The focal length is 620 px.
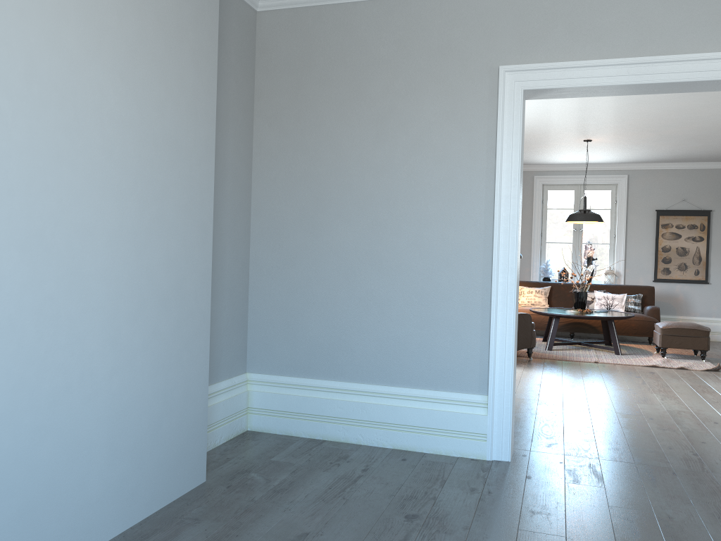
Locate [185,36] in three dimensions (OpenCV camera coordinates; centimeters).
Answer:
(-77, -101, 276)

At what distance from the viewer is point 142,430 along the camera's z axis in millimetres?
2562

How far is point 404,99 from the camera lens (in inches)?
145

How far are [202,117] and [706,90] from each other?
2.65m

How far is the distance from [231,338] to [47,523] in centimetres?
177

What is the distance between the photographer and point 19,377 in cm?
196

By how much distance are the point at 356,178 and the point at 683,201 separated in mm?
7832

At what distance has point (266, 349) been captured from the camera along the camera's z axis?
3.95m

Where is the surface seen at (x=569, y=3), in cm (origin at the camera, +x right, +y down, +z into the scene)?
(113, -143, 339)

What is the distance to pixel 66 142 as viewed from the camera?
2.12 m

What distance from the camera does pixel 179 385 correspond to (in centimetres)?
280

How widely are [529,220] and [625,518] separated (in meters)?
8.08

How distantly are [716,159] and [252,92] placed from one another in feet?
26.4

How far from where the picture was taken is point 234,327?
382cm

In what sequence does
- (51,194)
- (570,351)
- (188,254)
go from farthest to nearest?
(570,351)
(188,254)
(51,194)

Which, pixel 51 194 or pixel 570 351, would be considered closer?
pixel 51 194

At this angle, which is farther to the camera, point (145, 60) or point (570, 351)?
point (570, 351)

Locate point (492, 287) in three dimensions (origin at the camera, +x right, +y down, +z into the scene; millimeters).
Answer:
(736, 115, 3482)

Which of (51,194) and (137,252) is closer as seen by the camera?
(51,194)

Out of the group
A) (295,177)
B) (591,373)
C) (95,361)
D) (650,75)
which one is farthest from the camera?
(591,373)

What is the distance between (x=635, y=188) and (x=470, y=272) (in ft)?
24.6

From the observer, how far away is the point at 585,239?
402 inches

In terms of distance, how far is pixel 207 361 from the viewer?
119 inches
